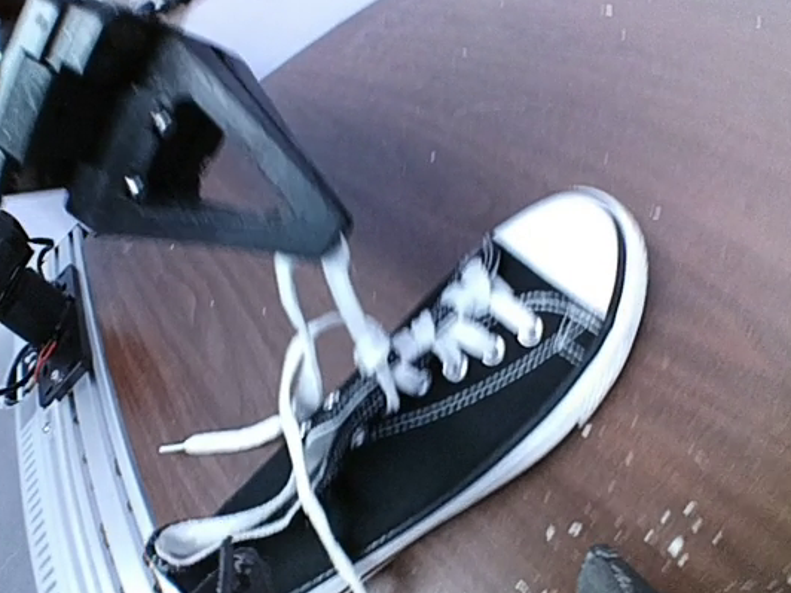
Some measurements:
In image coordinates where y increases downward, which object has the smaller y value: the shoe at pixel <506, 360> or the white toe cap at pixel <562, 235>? the white toe cap
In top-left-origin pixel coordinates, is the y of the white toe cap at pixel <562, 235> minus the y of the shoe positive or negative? negative
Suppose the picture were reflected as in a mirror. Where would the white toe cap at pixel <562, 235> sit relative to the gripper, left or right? left
